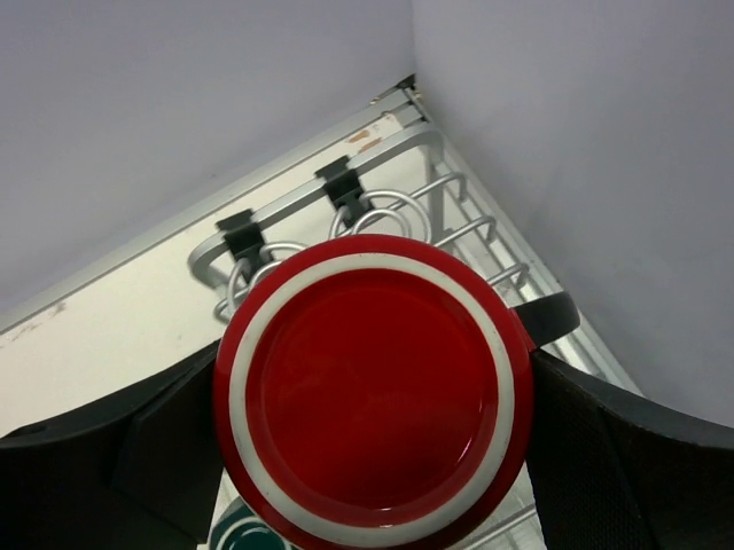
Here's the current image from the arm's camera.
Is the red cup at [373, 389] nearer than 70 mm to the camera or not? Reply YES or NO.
NO.
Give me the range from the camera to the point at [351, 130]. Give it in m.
0.541 m.
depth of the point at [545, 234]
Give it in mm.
448 mm.
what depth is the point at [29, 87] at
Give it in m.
0.349 m.
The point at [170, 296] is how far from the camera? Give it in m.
0.497 m.
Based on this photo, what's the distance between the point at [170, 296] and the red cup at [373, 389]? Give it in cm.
44.8 cm.
